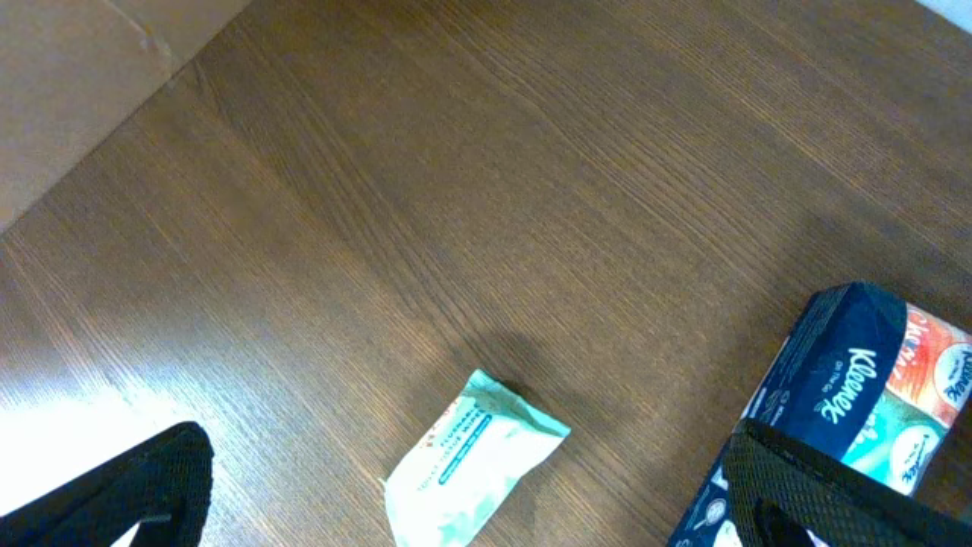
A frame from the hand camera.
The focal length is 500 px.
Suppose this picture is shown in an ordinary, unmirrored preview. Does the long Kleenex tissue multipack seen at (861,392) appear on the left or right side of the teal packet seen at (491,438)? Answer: right
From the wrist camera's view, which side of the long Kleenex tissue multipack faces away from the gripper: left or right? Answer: right
